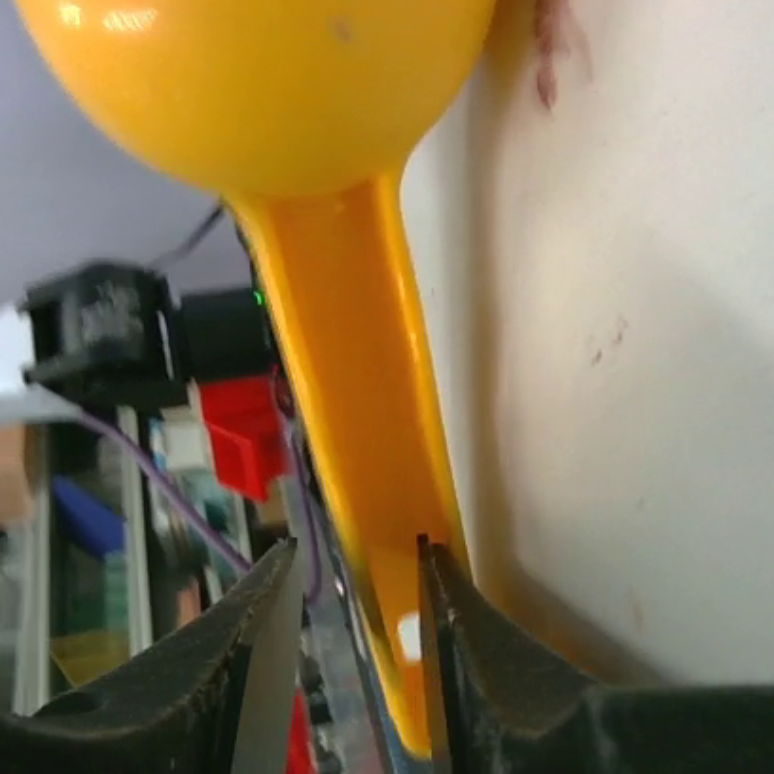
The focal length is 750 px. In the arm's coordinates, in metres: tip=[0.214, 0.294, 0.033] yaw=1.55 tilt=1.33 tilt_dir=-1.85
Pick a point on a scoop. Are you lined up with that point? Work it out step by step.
Scoop: pixel (292, 108)
Going straight down, the gripper lands at: (479, 534)
Gap right in the picture ≈ 0.014 m (as if seen from straight overhead; perspective puts the point's pixel left of the landing spot)
Gap up in the picture ≈ 0.085 m
Picture right, in the arm's axes = (cos(yaw), sin(yaw)) = (cos(1.55), sin(1.55)) = (0.021, 1.000)
Picture up, in the arm's axes = (-sin(yaw), cos(yaw)) = (-1.000, 0.021)
Move = gap right × picture right + gap up × picture up = 0.014 × (0.021, 1.000) + 0.085 × (-1.000, 0.021) = (-0.085, 0.016) m
Target = tip + move = (0.214, 0.294) + (-0.085, 0.016) = (0.129, 0.310) m
Distance to move = √((-0.085)² + 0.016²) = 0.086 m
Lined up (within 0.02 m)? 0.086 ≥ 0.02, so no
